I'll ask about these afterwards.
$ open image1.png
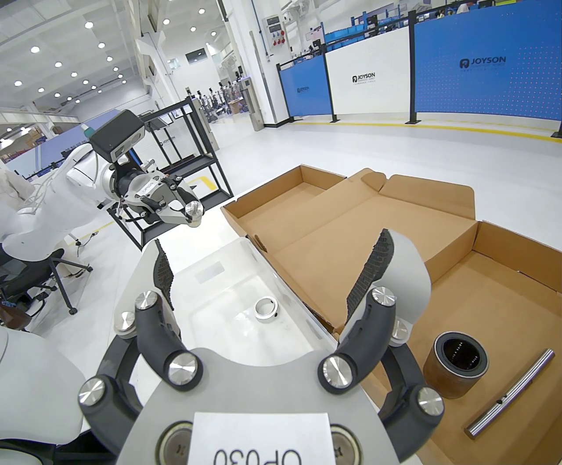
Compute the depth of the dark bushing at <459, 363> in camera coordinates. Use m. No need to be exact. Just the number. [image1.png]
0.2
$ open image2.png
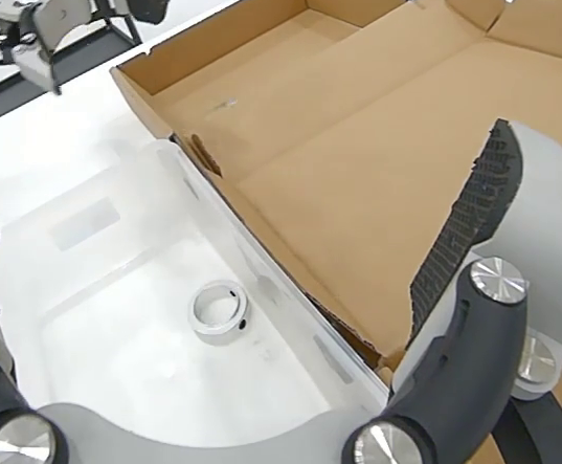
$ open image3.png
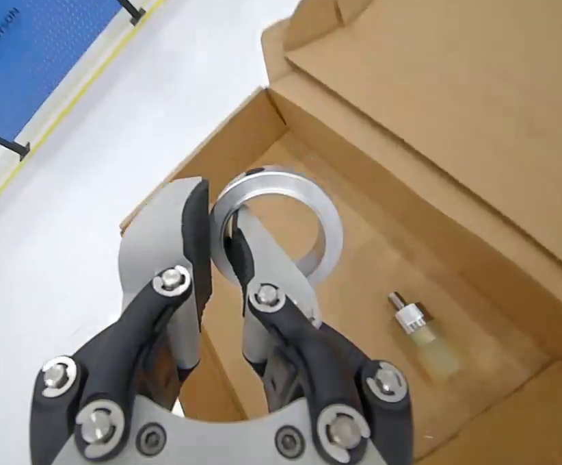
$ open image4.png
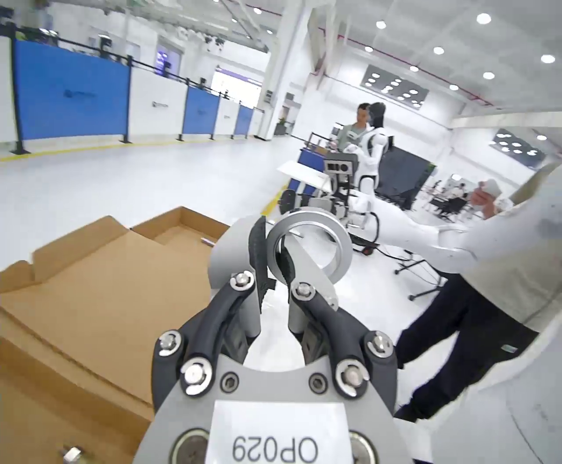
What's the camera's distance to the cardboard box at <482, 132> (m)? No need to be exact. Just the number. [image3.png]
0.2
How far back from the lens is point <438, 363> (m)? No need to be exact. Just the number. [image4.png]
1.4
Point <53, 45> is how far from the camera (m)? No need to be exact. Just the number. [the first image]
3.6
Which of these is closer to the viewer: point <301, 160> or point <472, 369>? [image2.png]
point <472, 369>
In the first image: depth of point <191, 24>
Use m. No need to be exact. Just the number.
4.7
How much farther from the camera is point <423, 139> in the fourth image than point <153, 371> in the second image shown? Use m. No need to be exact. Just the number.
5.6
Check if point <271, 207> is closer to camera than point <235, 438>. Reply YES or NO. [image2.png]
NO
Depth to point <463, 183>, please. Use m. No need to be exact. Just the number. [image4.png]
5.2
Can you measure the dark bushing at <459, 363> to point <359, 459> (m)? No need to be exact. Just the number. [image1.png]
0.3
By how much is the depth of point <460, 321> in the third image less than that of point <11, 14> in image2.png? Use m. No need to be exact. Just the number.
0.1
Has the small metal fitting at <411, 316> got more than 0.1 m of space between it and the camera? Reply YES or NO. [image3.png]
YES
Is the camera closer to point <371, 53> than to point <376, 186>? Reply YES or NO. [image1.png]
NO
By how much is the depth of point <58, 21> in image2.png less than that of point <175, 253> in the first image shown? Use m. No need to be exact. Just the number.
0.3
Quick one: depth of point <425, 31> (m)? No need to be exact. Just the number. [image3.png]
0.3
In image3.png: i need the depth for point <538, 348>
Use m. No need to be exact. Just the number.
0.2
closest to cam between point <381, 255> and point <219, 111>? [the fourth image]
point <381, 255>
